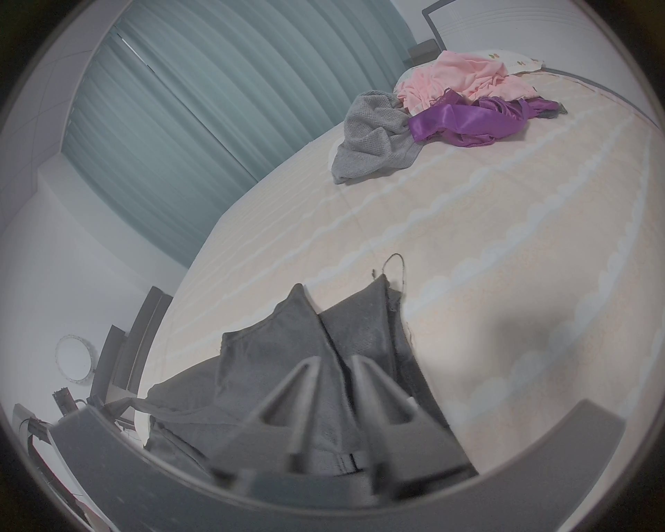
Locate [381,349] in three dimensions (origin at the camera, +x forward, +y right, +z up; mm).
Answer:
(108, 32, -55)

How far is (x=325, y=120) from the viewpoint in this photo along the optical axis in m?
1.124

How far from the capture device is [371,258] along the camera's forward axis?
0.171m

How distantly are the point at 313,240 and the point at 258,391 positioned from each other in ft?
0.628

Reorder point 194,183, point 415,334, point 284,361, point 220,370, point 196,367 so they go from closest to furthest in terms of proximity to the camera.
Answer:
point 415,334 → point 284,361 → point 220,370 → point 196,367 → point 194,183

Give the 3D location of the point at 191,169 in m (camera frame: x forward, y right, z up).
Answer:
(1.233, -1.271, 0.867)

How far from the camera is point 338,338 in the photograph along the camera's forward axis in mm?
132

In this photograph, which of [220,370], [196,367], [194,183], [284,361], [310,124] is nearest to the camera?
[284,361]

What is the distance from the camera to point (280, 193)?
0.516 metres

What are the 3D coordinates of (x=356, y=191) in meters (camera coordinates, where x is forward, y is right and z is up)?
(0.261, 0.038, 0.114)

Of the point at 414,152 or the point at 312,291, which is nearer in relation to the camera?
the point at 312,291

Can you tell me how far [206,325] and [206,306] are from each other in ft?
0.220

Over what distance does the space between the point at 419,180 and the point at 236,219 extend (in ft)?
2.482

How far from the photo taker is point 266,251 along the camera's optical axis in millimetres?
314

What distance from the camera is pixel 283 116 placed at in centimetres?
107.4

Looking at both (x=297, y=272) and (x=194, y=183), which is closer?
(x=297, y=272)

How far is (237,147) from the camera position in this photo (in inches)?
46.46

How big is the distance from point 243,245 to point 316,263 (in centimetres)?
29.4

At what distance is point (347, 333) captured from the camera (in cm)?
13.0

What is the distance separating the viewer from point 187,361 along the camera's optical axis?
267 millimetres

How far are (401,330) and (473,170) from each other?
7.69 inches

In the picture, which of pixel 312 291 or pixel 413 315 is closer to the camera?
pixel 413 315

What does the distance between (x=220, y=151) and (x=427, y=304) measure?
69.20 inches
